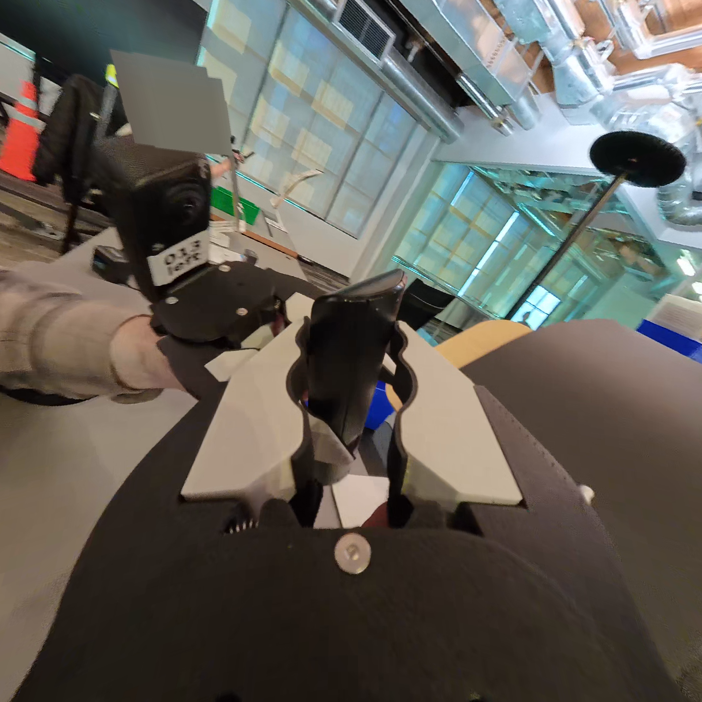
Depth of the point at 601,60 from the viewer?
Close to 218 cm.
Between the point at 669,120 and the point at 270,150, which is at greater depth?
I'd go with the point at 270,150.
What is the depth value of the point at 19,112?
233 cm from the camera.
